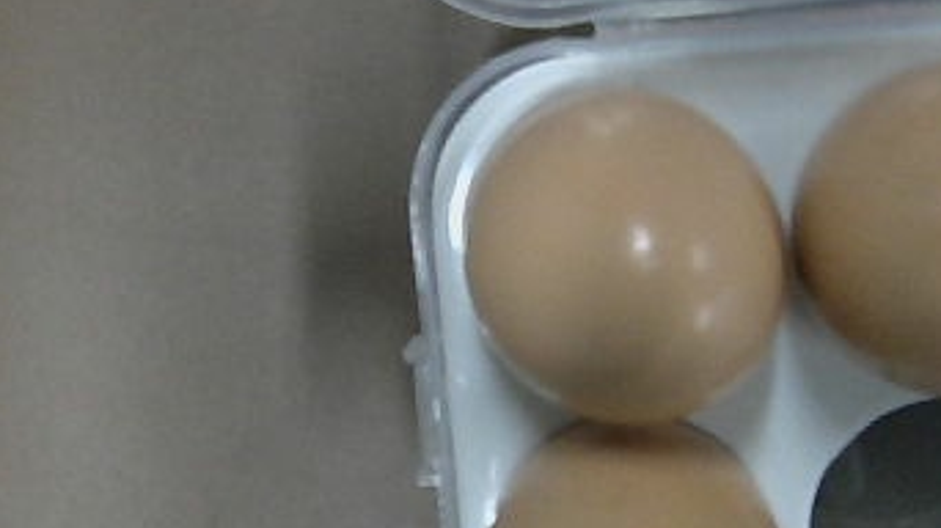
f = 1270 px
In the image, is the egg tray at [774, 81] down or up with respect to the smooth tan egg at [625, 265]?
Up

Please say whether the smooth tan egg appears left or right of the egg tray at [774, 81] in the photo.
Left

Is the smooth tan egg less than 20 mm wide? (Y/N)
N

